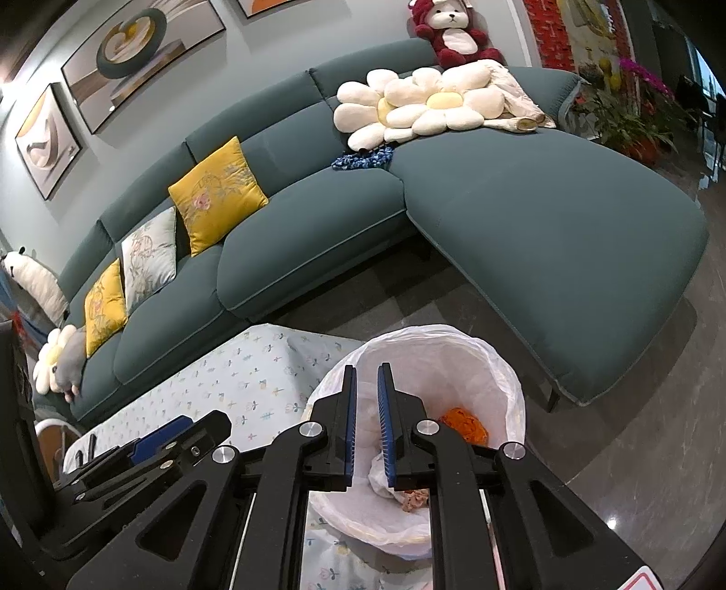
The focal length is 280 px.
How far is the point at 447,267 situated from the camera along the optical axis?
106.4 cm

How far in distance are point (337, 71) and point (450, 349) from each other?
1439 millimetres

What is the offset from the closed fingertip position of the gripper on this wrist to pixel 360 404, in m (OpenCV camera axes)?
(-0.007, 0.106, 0.260)

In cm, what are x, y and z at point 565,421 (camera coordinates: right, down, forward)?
(52.7, 30.5, 55.5)

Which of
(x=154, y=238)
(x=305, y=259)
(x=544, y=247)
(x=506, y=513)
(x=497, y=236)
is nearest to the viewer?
(x=506, y=513)

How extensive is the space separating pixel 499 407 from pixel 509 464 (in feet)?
0.80

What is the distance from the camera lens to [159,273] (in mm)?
988

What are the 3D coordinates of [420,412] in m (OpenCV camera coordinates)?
(0.020, 0.037, 0.092)

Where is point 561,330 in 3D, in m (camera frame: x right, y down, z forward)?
(0.320, 0.041, 0.376)

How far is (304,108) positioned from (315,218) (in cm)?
77.0

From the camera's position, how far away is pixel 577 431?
1.710 ft

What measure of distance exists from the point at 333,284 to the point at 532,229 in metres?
0.89

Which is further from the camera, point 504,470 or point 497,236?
point 497,236

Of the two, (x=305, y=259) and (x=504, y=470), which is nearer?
(x=504, y=470)

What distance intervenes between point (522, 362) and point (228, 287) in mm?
941

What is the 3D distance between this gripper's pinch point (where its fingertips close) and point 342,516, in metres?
0.20

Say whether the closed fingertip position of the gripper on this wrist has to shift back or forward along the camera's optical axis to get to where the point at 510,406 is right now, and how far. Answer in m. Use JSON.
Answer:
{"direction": "forward", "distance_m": 0.114}

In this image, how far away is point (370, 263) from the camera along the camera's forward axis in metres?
1.23

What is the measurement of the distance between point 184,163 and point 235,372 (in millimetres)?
1258

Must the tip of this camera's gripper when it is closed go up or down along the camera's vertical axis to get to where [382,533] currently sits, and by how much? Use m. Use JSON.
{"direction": "down", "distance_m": 0.181}

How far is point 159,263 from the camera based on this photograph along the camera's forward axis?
3.255ft

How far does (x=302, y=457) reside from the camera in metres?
0.07

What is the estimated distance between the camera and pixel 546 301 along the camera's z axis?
40.8 centimetres

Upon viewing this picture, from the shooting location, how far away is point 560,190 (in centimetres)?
50.6

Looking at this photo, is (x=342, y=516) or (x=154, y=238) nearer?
(x=342, y=516)

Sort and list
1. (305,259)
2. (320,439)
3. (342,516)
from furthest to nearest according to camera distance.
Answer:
1. (305,259)
2. (342,516)
3. (320,439)

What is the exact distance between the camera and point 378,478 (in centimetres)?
36.5
